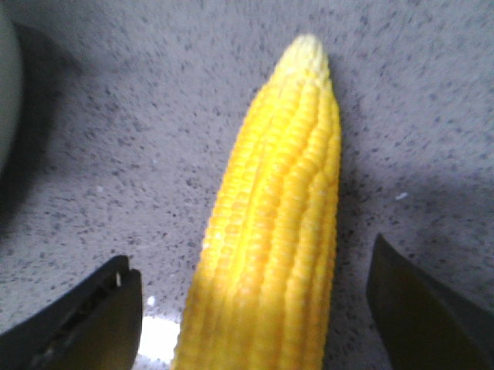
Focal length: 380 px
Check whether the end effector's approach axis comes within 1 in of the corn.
Yes.
